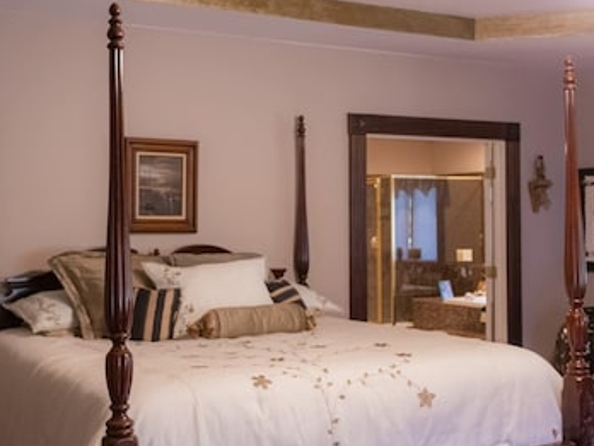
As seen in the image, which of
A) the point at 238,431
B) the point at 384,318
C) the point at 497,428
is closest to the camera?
the point at 238,431

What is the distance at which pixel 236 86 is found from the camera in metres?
4.72

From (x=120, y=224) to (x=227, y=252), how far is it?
86.8 inches

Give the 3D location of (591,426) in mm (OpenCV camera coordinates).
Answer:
(1072, 740, 3233)

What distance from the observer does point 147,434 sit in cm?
242

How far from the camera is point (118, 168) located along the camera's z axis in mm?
2468

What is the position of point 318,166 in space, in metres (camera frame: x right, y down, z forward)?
(0.12, -0.32, 4.99)

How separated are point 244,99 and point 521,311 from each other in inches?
91.7

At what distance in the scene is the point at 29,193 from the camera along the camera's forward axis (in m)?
4.15

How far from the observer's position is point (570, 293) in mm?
3315

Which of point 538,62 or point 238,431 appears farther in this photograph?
point 538,62

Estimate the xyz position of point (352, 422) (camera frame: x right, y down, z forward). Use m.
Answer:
(0.17, 0.62, 2.74)

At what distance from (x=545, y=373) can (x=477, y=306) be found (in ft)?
12.0

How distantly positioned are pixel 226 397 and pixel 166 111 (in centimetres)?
227

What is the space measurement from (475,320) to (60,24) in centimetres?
405

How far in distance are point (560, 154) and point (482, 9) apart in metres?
1.74

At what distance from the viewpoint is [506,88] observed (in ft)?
18.7

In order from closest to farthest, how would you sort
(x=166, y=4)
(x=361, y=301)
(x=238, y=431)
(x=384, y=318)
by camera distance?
(x=238, y=431), (x=166, y=4), (x=361, y=301), (x=384, y=318)

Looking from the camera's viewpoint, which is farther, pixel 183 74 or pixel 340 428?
pixel 183 74

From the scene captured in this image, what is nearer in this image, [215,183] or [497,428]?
[497,428]

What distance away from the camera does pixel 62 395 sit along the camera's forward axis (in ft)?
9.14

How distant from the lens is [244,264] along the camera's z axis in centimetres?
413

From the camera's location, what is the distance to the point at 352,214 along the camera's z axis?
5.09 meters
